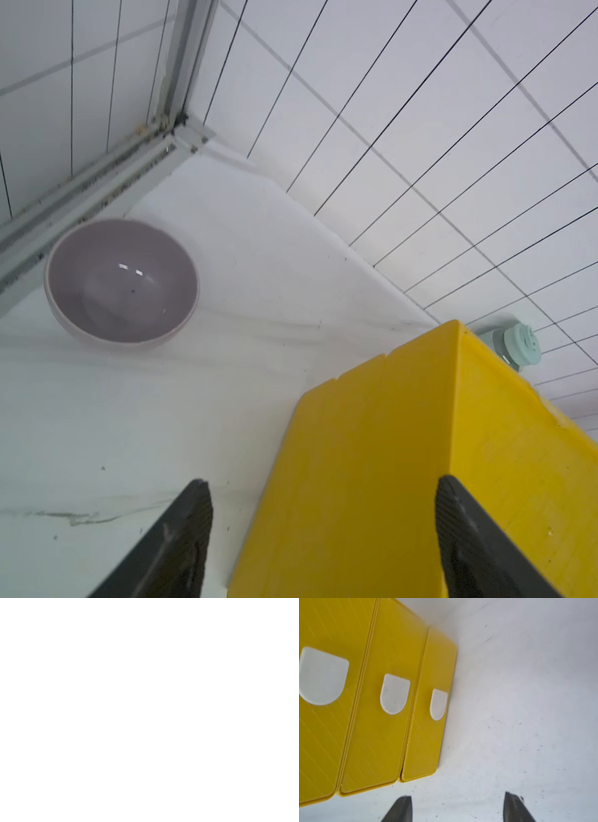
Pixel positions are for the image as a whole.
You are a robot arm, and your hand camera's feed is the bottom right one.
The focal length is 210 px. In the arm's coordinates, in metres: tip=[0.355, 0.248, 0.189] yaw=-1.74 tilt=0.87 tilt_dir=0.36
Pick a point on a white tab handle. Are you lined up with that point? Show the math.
White tab handle: pixel (322, 675)
Going straight down, the gripper lands at: (536, 773)
Gap right in the picture ≈ -0.117 m
Gap up in the picture ≈ 0.074 m
Picture right, in the arm's axes = (cos(yaw), sin(yaw)) = (cos(-1.74), sin(-1.74)) = (-0.168, -0.986)
Picture up, in the arm's axes = (-sin(yaw), cos(yaw)) = (0.986, -0.168)
Move = gap right × picture right + gap up × picture up = -0.117 × (-0.168, -0.986) + 0.074 × (0.986, -0.168) = (0.093, 0.103) m
Target = tip + move = (0.355, 0.248) + (0.093, 0.103) = (0.448, 0.351) m
Length of the move = √(0.093² + 0.103²) = 0.139 m
Lined up (within 0.02 m)? 0.139 ≥ 0.02, so no
